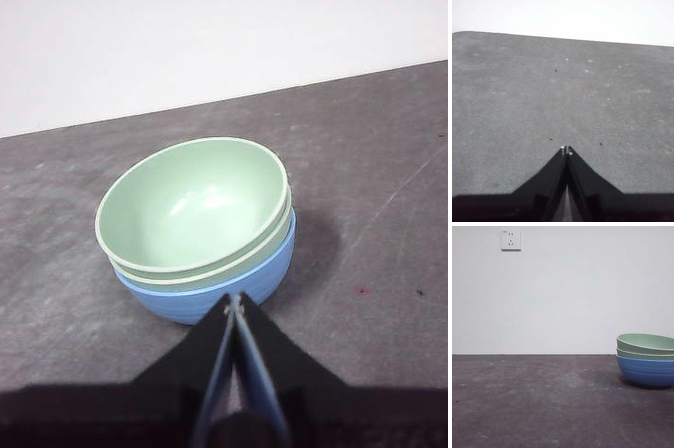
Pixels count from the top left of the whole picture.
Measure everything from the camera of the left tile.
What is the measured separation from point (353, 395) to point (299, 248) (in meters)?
0.303

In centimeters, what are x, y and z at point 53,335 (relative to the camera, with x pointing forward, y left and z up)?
(33.8, 13.4, -8.8)

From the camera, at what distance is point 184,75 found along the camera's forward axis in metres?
0.737

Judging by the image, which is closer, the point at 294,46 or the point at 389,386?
the point at 389,386

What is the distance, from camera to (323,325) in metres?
0.280

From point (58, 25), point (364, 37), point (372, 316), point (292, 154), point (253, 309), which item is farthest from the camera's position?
point (58, 25)

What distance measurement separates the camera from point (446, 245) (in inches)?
12.32

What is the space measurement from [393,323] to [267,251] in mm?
94

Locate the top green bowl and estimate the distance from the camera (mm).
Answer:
(192, 206), 376 mm

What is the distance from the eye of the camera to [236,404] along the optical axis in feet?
0.789

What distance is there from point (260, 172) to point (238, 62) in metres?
0.455

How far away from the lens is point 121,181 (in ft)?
1.022

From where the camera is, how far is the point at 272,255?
0.870 feet

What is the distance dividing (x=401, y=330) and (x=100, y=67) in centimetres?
69.3

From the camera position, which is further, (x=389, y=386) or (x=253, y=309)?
(x=389, y=386)

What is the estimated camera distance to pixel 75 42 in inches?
29.19

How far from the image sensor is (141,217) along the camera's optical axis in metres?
0.345

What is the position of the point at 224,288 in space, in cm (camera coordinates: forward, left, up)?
(25.5, 0.0, -3.9)
